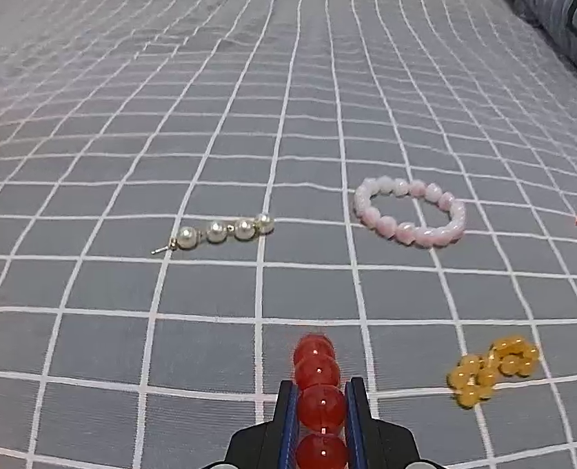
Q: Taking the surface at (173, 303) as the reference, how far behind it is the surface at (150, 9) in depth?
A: 18.5 inches
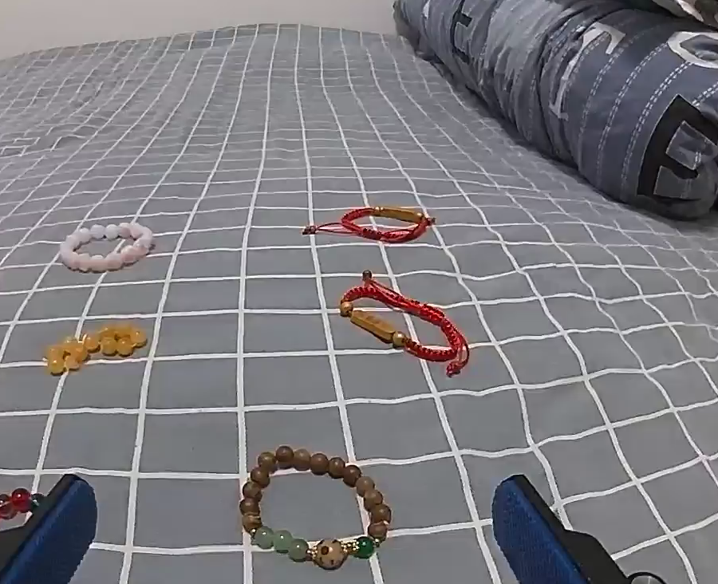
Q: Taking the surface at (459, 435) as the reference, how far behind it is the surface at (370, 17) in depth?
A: 34.5 inches
